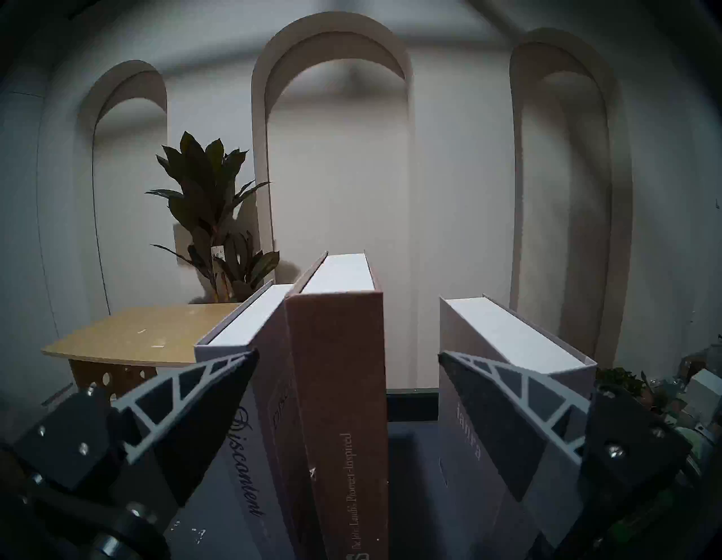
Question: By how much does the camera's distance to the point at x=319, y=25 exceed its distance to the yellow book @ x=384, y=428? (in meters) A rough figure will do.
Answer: I can't see the yellow book here.

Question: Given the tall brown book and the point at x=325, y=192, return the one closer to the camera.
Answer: It looks like the tall brown book is nearer.

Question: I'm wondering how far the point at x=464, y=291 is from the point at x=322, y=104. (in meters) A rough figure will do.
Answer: Around 1.3 m.

